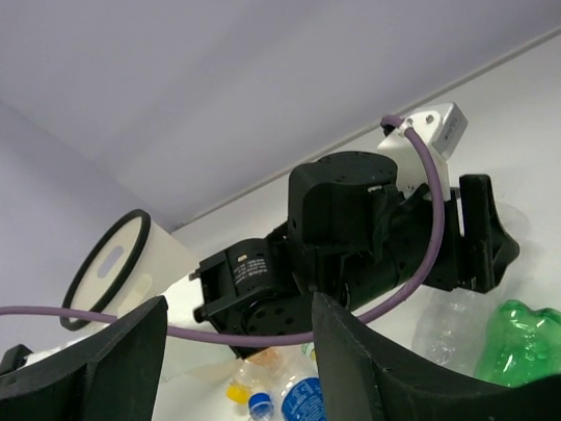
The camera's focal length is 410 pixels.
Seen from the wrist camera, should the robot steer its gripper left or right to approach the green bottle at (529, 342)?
right
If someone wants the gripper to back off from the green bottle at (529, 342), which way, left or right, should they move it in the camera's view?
left
